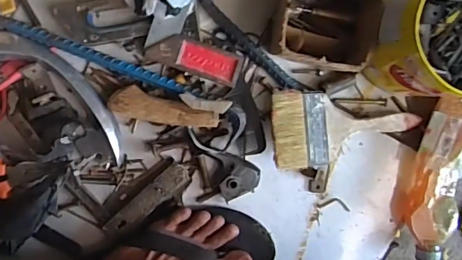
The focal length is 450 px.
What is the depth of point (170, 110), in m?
0.547
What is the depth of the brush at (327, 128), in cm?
57.9
